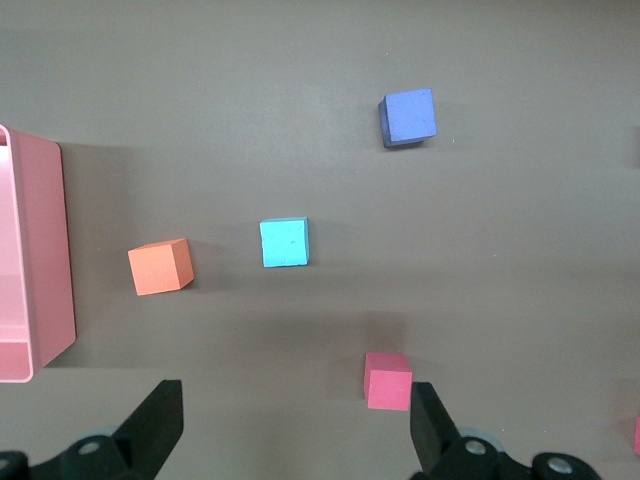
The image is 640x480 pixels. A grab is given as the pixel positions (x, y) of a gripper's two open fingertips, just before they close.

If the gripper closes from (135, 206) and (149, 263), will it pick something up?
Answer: No

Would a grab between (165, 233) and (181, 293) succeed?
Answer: Yes

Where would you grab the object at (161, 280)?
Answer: [[156, 238], [172, 291]]

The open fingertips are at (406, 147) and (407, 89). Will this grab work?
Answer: Yes

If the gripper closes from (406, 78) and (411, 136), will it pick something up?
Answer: No

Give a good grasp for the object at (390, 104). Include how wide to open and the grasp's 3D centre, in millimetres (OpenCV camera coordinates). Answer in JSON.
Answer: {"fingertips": [[376, 124], [435, 115]], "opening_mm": 80, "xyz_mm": [111, -166, 516]}

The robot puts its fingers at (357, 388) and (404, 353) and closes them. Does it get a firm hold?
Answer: Yes

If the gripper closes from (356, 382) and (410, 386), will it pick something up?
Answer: Yes

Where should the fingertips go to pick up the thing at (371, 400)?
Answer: [[359, 379], [407, 380]]

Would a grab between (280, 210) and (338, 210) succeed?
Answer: No

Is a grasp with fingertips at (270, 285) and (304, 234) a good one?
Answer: No

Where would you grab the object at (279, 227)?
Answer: [[258, 242], [315, 238]]

